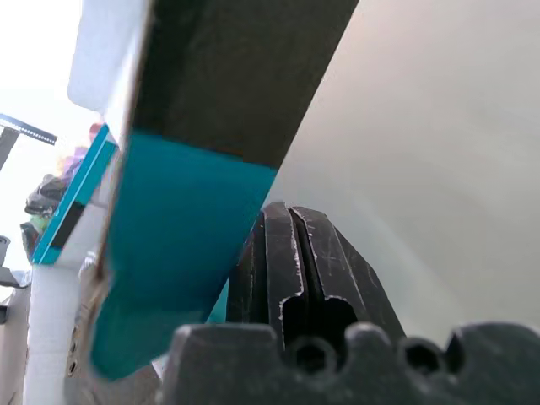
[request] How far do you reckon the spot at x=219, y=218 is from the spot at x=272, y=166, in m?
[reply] Straight line: 0.014 m.
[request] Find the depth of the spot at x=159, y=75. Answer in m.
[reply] 0.053 m, roughly.
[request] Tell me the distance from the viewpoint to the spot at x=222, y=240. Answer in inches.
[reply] 2.6 in from the camera.
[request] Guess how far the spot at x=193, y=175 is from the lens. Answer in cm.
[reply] Maybe 6.3 cm.
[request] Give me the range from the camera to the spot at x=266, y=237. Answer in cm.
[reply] Close to 7.1 cm.
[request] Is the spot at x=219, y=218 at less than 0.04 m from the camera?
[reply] No.
